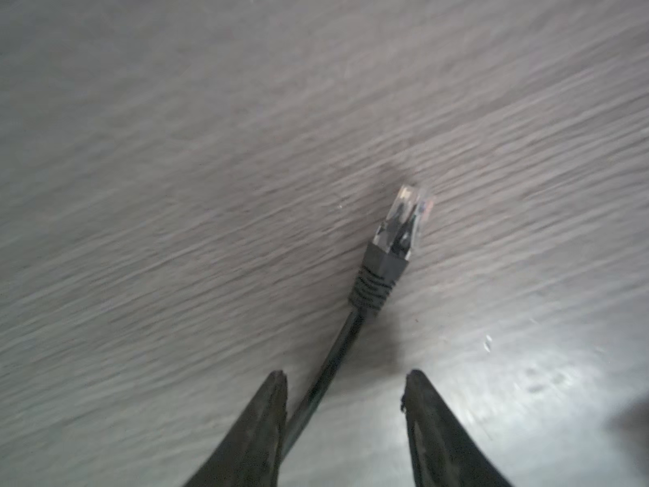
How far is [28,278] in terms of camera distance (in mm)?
121

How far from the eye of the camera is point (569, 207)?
0.090m

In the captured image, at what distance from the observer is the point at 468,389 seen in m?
0.102

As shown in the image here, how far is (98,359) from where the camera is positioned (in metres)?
0.121

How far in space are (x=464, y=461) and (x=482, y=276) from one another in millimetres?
58

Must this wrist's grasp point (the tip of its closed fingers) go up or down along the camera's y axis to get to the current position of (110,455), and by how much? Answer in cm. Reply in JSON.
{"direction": "down", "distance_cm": 3.6}

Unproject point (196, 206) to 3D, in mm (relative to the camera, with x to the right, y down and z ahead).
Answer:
(-49, -14, 108)

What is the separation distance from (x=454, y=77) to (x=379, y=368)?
10.4cm

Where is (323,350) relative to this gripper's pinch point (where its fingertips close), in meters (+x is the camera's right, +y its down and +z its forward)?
(-0.006, -0.009, 0.012)

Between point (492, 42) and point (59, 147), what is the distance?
6.53 inches

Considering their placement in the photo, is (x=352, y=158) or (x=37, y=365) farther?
(x=37, y=365)

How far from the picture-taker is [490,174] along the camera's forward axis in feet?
0.303

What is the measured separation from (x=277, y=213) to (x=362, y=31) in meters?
0.068

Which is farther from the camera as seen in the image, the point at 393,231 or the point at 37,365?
the point at 37,365

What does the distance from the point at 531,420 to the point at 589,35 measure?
13.0 cm

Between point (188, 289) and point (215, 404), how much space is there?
0.148 feet

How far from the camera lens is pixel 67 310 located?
120 millimetres

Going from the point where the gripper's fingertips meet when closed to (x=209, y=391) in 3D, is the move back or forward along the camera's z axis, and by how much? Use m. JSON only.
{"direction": "forward", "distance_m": 0.021}

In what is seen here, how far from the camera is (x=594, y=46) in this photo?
0.274 feet

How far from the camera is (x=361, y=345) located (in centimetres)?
10.6

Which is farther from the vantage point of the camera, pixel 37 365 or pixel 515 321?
pixel 37 365

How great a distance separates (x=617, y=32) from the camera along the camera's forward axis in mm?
82

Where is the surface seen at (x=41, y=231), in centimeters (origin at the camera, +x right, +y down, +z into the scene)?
(-11.3, -0.5, 11.8)

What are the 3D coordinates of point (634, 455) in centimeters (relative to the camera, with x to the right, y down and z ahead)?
(11.7, 7.5, 9.7)

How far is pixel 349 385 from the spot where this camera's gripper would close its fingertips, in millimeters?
14
